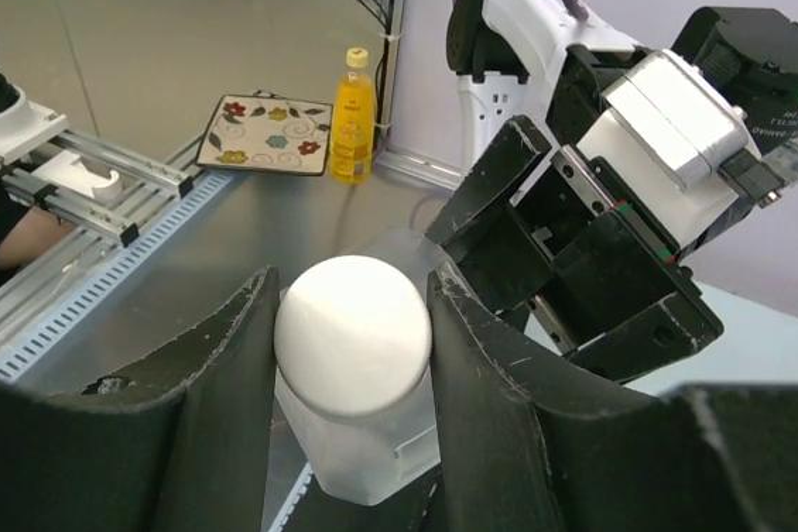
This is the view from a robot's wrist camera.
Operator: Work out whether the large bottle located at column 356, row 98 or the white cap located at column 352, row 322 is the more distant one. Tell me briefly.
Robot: The large bottle, I'd say.
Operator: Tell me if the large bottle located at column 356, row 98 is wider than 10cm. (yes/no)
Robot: no
